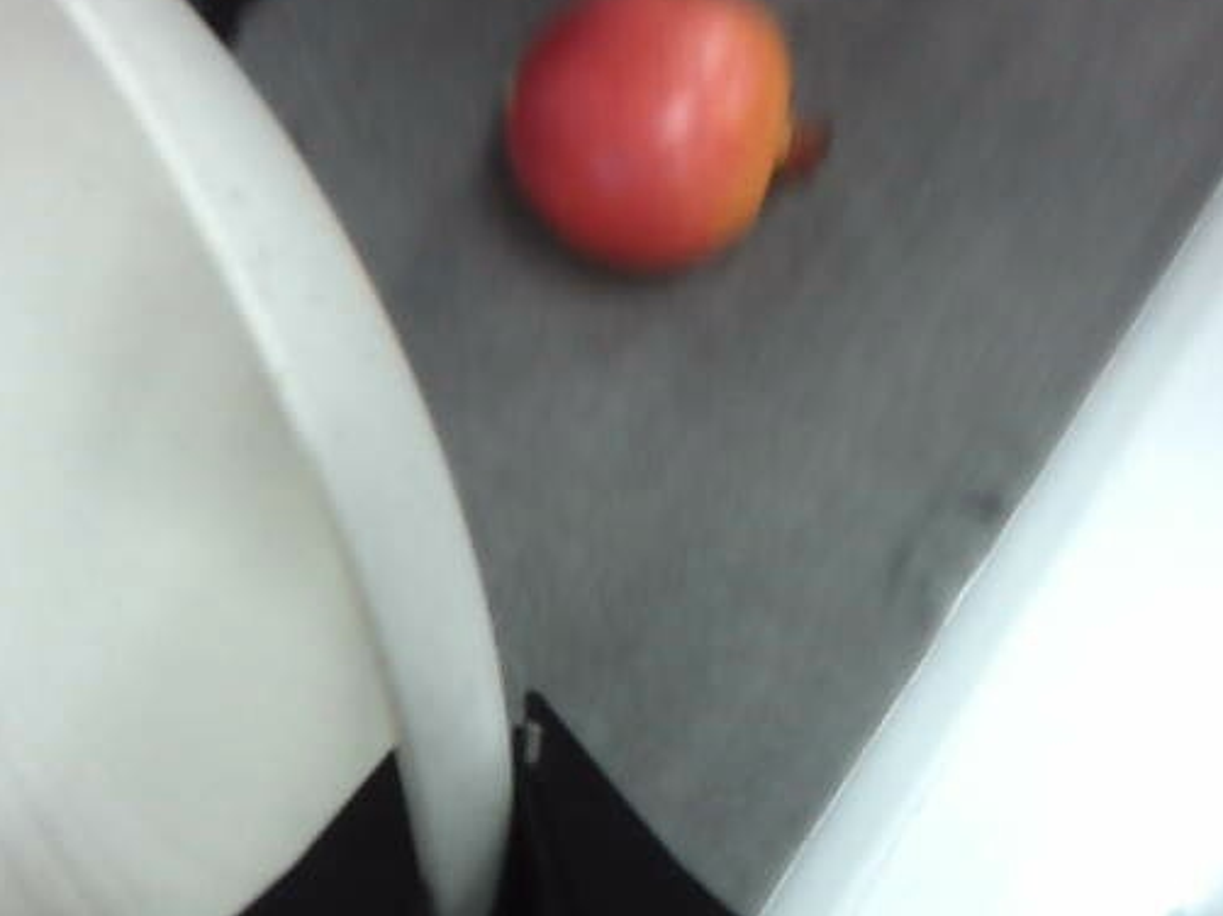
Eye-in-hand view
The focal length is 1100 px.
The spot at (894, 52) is 0.0 cm above the countertop.
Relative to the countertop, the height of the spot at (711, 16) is 6.5 cm.
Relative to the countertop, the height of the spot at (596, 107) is 6.6 cm.
